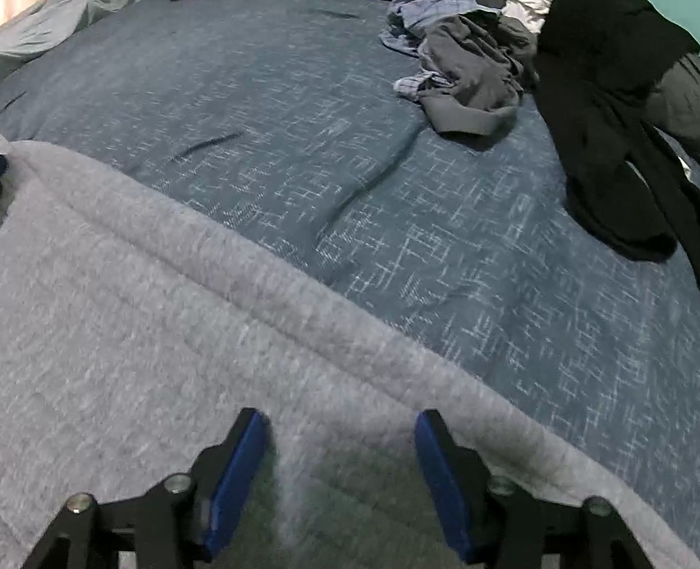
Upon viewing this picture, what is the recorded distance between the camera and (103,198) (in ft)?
0.472

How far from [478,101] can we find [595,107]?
0.624 feet

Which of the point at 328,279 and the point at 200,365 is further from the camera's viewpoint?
the point at 328,279

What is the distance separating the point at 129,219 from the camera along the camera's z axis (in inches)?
5.37

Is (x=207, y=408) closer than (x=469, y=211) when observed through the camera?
Yes

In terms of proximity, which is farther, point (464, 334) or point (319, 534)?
point (464, 334)

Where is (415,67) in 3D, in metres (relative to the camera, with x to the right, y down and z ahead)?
(0.065, -0.217, 0.295)

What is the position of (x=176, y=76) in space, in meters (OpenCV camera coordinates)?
(-0.167, -0.213, 0.273)

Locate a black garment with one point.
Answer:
[626,129]

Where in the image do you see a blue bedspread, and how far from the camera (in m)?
(454,233), 0.179 m

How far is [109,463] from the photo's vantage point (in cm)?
8.8

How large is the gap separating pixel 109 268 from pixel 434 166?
18.8 cm

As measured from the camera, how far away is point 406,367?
11.2 centimetres

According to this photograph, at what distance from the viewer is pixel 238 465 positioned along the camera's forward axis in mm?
80

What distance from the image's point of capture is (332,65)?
0.282 meters

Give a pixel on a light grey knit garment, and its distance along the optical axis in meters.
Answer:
[124,301], 0.119 meters

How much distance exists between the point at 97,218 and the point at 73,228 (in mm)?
16

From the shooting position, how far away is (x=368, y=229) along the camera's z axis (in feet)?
0.573

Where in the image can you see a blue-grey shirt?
(430, 7)

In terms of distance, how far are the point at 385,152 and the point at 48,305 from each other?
0.678 ft

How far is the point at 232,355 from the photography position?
0.111m
